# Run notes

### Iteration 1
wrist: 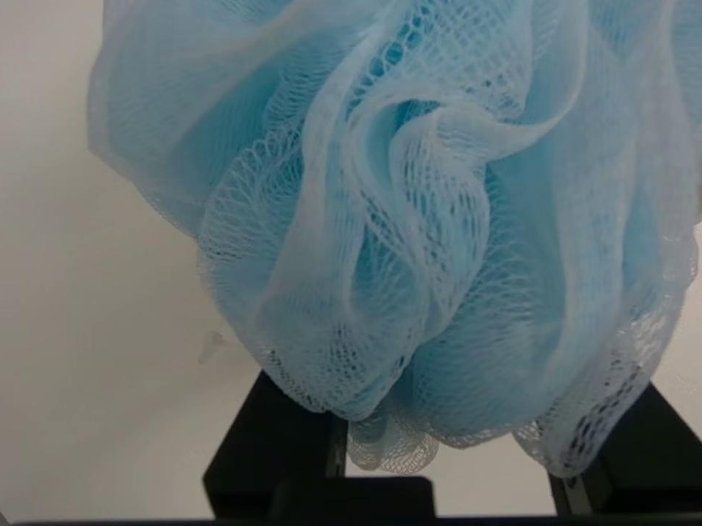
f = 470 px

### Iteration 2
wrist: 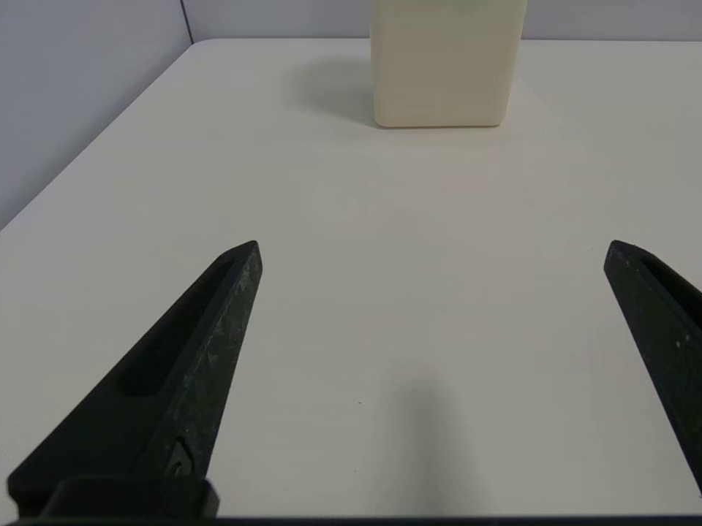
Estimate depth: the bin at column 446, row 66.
354 mm

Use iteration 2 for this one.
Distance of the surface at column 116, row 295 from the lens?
266 mm

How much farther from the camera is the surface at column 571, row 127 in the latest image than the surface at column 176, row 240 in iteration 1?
125 mm

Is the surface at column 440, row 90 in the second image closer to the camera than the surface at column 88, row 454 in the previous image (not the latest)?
no

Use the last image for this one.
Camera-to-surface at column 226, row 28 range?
601 mm

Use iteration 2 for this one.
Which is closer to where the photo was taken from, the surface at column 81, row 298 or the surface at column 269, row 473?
the surface at column 269, row 473

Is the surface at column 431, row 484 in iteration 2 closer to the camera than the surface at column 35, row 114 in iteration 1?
yes

